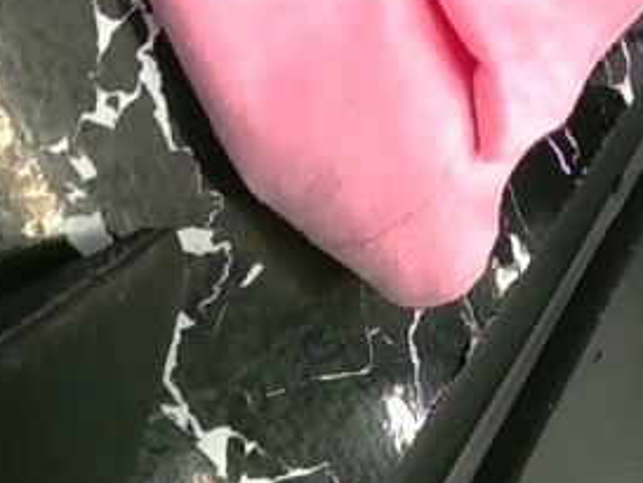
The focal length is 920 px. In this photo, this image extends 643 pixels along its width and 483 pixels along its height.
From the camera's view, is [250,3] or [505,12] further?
[505,12]

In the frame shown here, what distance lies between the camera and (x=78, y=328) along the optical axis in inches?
4.59

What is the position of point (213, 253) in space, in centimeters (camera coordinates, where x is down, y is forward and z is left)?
(0.2, 17.0, 1.9)

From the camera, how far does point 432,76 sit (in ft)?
0.627

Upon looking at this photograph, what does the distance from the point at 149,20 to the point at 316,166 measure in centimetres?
4.0

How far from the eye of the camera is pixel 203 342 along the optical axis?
16.9cm

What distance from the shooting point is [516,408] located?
0.900ft

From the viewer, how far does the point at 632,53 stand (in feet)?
1.094

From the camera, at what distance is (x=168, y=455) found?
0.163 m

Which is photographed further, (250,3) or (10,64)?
(250,3)

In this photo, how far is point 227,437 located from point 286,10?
78 millimetres

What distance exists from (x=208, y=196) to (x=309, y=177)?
0.019 meters

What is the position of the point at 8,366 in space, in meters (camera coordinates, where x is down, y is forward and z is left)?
(0.012, 0.100, 0.032)

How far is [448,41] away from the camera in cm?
19.9

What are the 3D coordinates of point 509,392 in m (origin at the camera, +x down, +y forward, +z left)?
(0.045, 0.274, -0.056)

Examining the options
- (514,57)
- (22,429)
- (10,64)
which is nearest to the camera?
(22,429)

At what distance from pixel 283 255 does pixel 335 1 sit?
0.051 m

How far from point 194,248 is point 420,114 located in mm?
54

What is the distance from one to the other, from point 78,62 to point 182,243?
0.033m

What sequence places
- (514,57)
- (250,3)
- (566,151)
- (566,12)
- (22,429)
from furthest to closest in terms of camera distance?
(566,151) > (566,12) > (514,57) > (250,3) > (22,429)

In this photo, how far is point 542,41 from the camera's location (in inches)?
8.74

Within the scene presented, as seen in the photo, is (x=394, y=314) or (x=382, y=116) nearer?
(x=382, y=116)

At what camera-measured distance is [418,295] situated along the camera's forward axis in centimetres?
19.0
